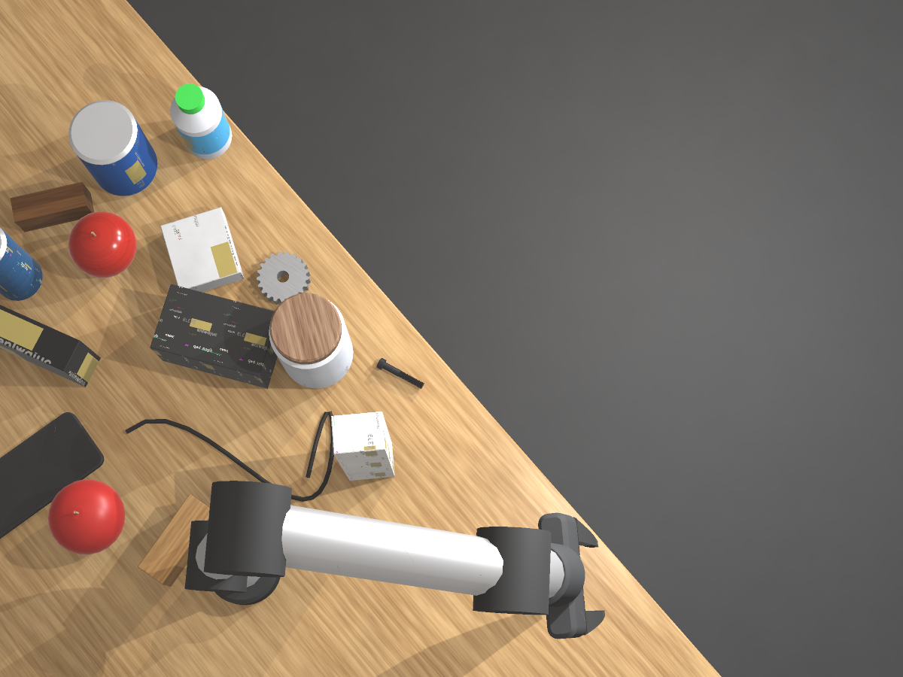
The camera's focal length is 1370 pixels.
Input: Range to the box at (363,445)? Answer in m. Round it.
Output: 1.3
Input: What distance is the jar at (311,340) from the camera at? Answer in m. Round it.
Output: 1.4
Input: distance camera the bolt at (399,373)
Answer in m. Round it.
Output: 1.5
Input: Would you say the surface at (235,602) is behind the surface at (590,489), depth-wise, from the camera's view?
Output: No
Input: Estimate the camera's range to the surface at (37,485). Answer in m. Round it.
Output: 1.5
